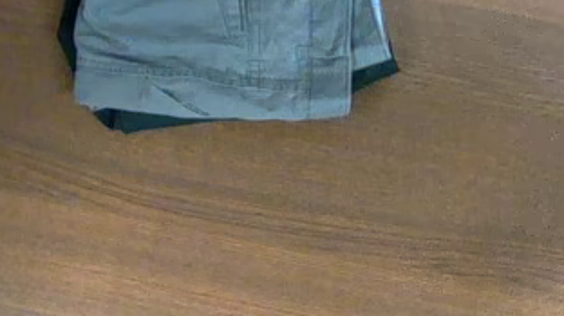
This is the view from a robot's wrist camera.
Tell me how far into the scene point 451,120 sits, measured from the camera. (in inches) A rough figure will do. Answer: 22
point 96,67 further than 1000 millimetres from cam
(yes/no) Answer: no
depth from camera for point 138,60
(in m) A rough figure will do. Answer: 0.52
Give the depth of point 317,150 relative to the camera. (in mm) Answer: 553
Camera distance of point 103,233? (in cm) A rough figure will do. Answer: 52
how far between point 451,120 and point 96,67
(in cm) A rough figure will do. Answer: 33
